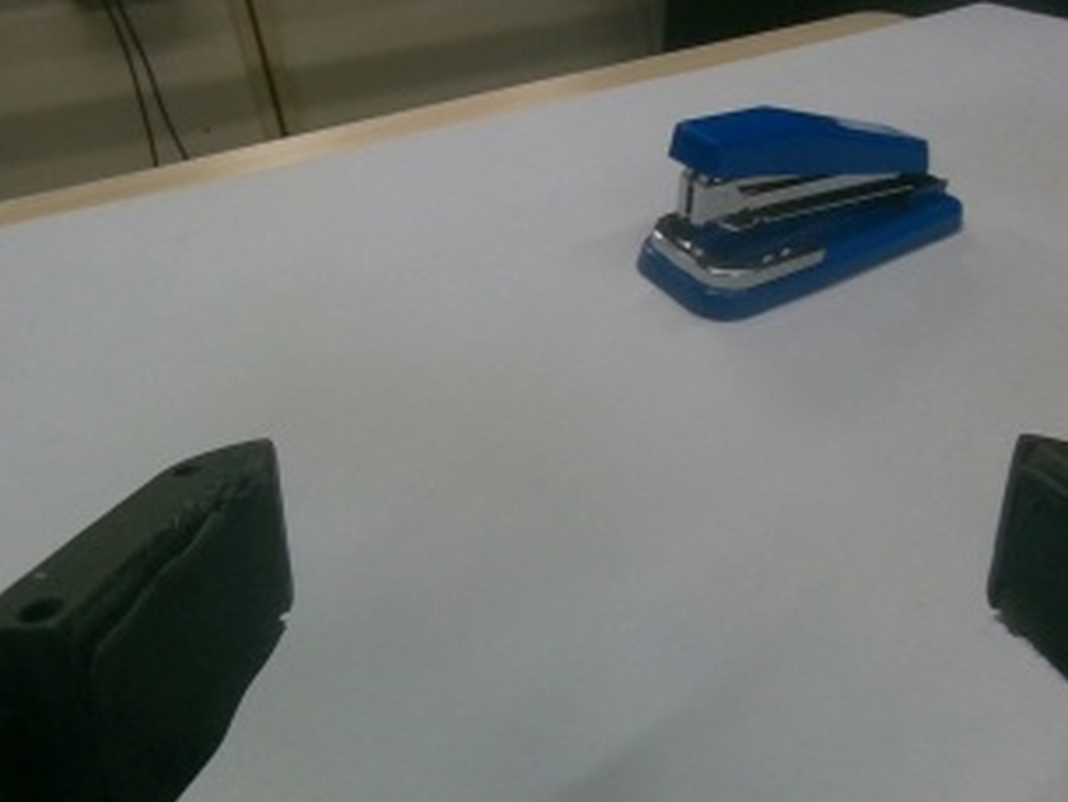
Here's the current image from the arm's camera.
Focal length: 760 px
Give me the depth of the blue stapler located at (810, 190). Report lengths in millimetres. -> Around 280 mm.
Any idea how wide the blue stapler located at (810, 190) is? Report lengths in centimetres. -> Around 6.6 cm, I'd say.
